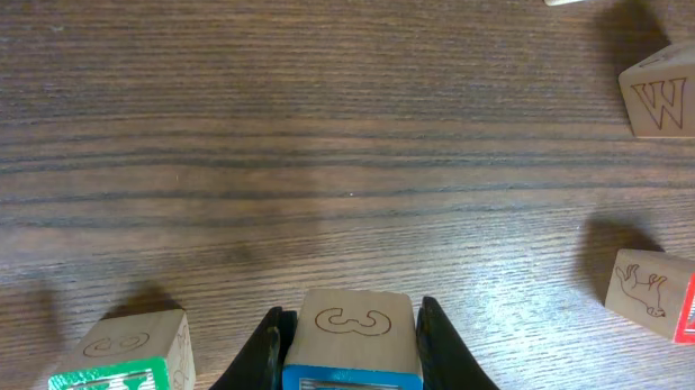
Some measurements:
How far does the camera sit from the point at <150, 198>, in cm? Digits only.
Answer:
12.4
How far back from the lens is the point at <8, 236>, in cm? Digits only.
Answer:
11.6
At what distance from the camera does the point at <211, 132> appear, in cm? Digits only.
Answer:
12.5
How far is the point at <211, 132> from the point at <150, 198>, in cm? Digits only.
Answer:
3.1
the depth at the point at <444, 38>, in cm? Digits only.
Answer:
13.8
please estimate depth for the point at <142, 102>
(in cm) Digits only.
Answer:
11.9
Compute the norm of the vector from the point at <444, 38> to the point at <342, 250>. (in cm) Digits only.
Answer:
8.9
